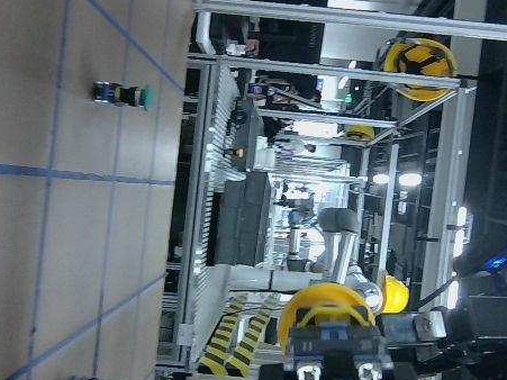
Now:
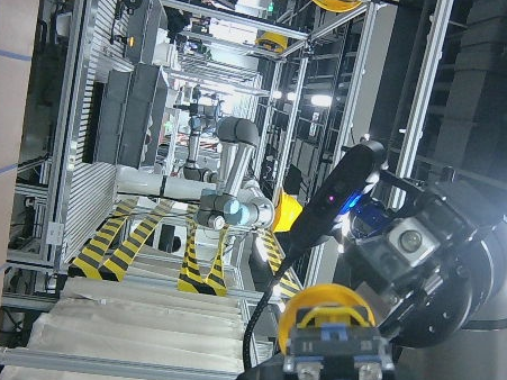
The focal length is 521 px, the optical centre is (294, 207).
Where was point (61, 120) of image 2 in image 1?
[187, 230]
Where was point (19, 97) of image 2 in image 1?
[166, 216]
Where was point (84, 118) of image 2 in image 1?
[206, 226]
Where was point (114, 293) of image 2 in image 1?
out of view
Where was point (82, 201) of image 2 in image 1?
[206, 302]
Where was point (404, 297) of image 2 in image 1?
moved
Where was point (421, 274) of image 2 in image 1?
moved
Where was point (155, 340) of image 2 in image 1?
out of view
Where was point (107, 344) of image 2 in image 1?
out of view
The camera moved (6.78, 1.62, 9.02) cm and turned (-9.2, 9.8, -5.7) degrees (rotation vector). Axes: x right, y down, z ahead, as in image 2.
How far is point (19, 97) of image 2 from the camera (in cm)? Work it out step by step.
Match in image 1: (166, 216)
Lens distortion: small
Without the rotation = (166, 216) rotated by (9.2, -9.8, 5.7) degrees = (68, 111)
Disparity in x = 68 - 19 = 49 px
Pixels from centre = 68 - 294 = -226 px
Depth = (focal length · move right - pixels from centre · move ahead) / disparity = (521 · 6.78 - (-226) · 9.02) / 49 = (3532.38 - (-2038.52)) / 49 = 5570.9 / 49 = 113.7 cm
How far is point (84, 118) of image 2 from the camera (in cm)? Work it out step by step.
Match in image 1: (206, 226)
Lens distortion: small
Without the rotation = (206, 226) rotated by (9.2, -9.8, 5.7) degrees = (112, 127)
Disparity in x = 112 - 84 = 28 px
Pixels from centre = 112 - 294 = -182 px
Depth = (focal length · move right - pixels from centre · move ahead) / disparity = (521 · 6.78 - (-182) · 9.02) / 28 = (3532.38 - (-1641.64)) / 28 = 5174.02 / 28 = 184.8 cm
